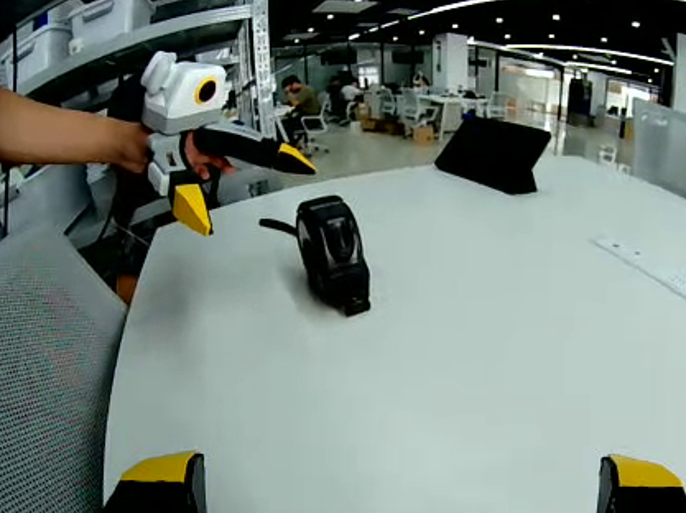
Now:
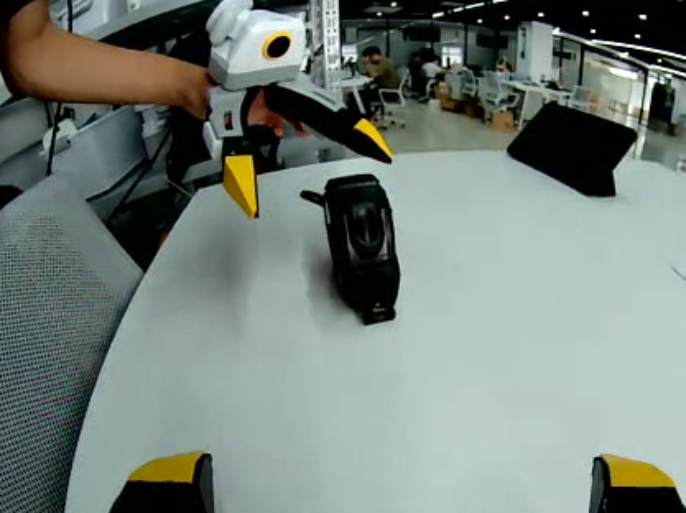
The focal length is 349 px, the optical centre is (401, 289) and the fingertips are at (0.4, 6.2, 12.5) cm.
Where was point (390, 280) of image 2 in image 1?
[362, 278]
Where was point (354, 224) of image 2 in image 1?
[331, 235]
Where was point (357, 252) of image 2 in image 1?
[334, 258]
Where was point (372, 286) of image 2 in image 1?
[347, 284]
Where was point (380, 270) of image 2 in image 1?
[352, 271]
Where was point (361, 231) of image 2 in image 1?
[337, 240]
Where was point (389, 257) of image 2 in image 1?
[358, 260]
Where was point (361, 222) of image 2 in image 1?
[336, 233]
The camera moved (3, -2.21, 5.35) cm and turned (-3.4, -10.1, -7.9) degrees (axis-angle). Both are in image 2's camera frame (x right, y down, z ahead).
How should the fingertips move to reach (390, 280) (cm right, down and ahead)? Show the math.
Match in image 1: (362, 278)
Lens distortion: small
Corrected for the turn = (362, 278) rotated by (3.4, 10.1, 7.9) degrees = (427, 256)
Parallax in x = 427 - 390 = 37 px
Pixels from centre = 427 - 401 = 26 px
Depth = (focal length × move right - pixels from centre × move ahead) / parallax = (349 × 3 - 26 × 5.35) / 37 = (1047 - 139.1) / 37 = 907.9 / 37 = 24.5 cm
Right of the camera = (x - centre x) × depth / focal length = (390 - 401) × 24.5 / 349 = -0.8 cm
Down from the camera = (y - centre y) × depth / focal length = (280 - 289) × 24.5 / 349 = -0.6 cm
From the fingertips = (right, down, depth) - fingertips = (-0.8, -0.6, 24.5) - (0.4, 6.2, 12.5) = (-1.2, -6.8, 12.0) cm
Would closing now pinch that exact spot? no
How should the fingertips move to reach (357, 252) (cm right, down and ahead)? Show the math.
Match in image 1: (334, 258)
Lens distortion: small
Corrected for the turn = (334, 258) rotated by (3.4, 10.1, 7.9) degrees = (402, 233)
Parallax in x = 402 - 357 = 45 px
Pixels from centre = 402 - 401 = 1 px
Depth = (focal length × move right - pixels from centre × move ahead) / parallax = (349 × 3 - 1 × 5.35) / 45 = (1047 - 5.35) / 45 = 1041.65 / 45 = 23.1 cm
Right of the camera = (x - centre x) × depth / focal length = (357 - 401) × 23.1 / 349 = -2.9 cm
Down from the camera = (y - centre y) × depth / focal length = (252 - 289) × 23.1 / 349 = -2.4 cm
From the fingertips = (right, down, depth) - fingertips = (-2.9, -2.4, 23.1) - (0.4, 6.2, 12.5) = (-3.3, -8.6, 10.6) cm
Would closing now pinch that exact spot? no
